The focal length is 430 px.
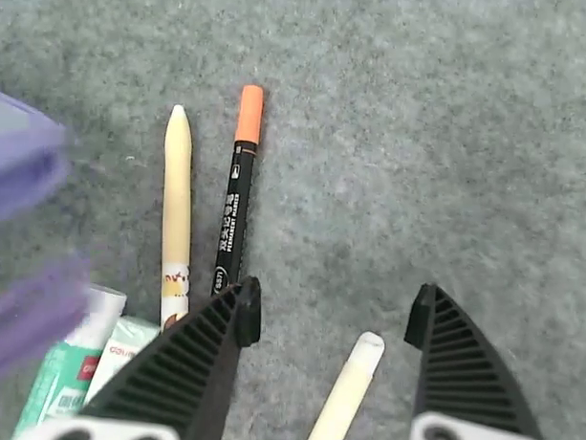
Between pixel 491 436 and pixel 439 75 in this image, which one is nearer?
pixel 491 436

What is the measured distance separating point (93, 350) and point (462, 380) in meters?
0.132

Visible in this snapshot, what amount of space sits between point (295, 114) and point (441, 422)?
15.3cm

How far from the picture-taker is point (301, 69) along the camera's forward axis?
204 millimetres

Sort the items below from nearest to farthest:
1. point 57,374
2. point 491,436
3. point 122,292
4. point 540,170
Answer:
point 491,436
point 57,374
point 122,292
point 540,170

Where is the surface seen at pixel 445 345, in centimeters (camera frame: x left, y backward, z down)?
(-3.5, -9.8, 2.9)

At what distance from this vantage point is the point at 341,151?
0.650 feet

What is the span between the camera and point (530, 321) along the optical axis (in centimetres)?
18.7

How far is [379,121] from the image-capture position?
0.664 feet

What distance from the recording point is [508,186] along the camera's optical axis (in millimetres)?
201

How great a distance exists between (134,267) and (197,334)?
89 mm

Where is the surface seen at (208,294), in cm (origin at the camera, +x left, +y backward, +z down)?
(3.5, -18.1, 3.1)

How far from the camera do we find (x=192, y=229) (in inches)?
7.31

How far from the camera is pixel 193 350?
9.8 centimetres

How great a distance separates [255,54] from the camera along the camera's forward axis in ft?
0.670

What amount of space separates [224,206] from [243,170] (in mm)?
18

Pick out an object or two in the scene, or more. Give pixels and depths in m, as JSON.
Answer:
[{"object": "marker", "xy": [236, 198], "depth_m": 0.181}, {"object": "cream stick", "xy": [344, 398], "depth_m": 0.170}]

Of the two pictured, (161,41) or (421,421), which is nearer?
(421,421)
